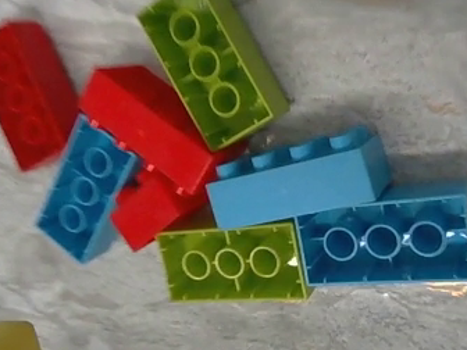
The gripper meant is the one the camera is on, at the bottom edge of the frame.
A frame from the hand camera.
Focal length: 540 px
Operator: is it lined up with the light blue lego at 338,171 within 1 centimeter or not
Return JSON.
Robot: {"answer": false}
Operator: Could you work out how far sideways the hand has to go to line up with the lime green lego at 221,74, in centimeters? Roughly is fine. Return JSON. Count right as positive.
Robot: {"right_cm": -3}
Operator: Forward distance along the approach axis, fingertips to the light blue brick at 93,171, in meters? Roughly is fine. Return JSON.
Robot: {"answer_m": 0.14}
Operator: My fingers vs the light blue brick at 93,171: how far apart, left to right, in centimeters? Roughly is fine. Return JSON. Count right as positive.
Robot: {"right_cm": -9}
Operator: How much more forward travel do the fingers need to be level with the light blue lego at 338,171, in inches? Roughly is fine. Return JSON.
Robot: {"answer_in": 4}
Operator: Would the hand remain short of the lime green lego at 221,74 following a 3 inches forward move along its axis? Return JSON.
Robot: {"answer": true}
